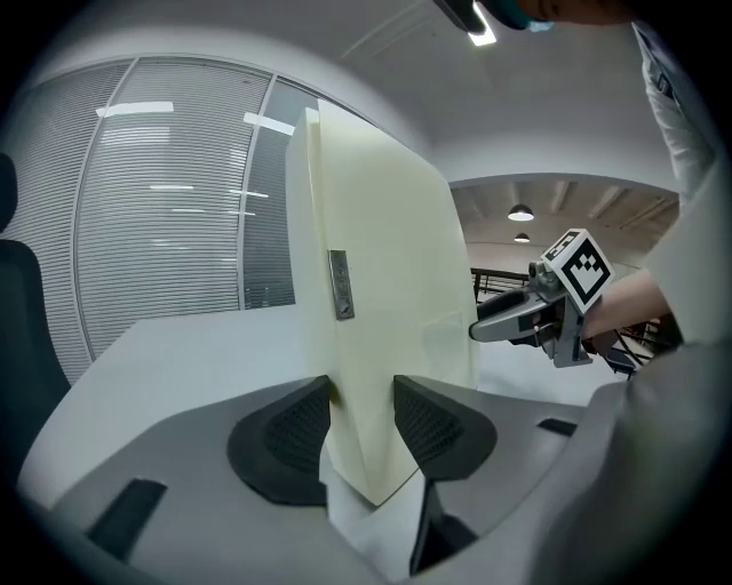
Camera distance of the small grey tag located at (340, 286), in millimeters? About 97 mm
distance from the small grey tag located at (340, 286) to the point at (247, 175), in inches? About 46 in
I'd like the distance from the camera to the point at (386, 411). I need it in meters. About 0.10 m
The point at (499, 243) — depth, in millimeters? About 4291 mm
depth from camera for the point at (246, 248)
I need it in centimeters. About 87 cm
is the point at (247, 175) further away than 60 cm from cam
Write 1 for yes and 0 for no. 1
